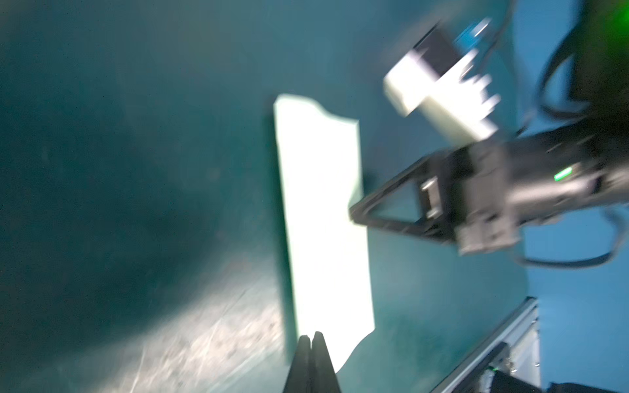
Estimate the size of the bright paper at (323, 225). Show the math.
Actual span ≈ 22.4 cm
Edge pixels: (314, 101), (335, 370)
Span in pixels = sqrt((335 - 314)^2 + (370 - 101)^2) = 270 px
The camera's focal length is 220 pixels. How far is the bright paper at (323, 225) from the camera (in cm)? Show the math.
Distance = focal length * actual span / span in pixels = 220 * 22.4 / 270 = 18.3 cm
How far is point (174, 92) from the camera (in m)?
0.135
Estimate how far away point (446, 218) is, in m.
0.159
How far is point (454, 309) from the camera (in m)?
0.313
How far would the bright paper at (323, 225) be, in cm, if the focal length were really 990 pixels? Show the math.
Distance = focal length * actual span / span in pixels = 990 * 22.4 / 270 = 82.1 cm
